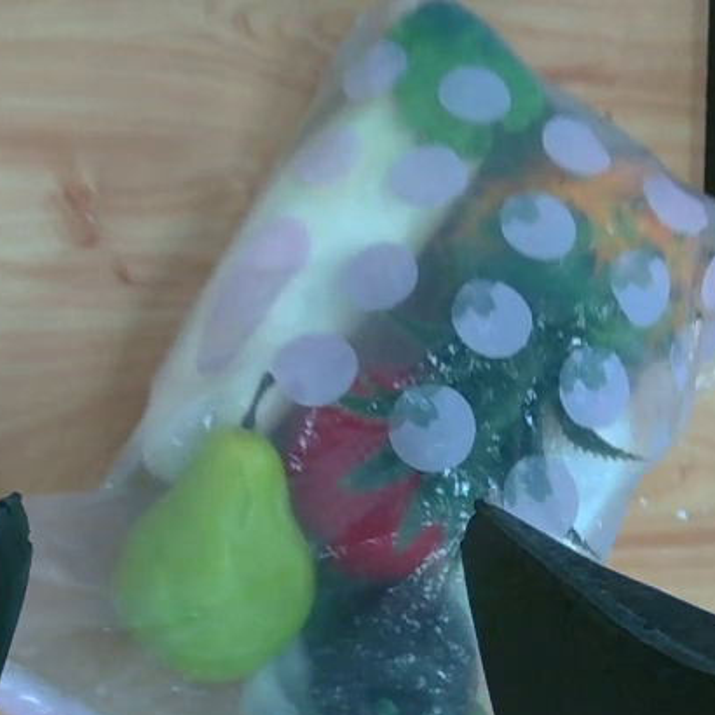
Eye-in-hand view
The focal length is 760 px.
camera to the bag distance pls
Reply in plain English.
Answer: I'd say 23.9cm.
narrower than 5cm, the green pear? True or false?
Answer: false
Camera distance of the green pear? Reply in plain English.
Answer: 23.9cm from the camera.
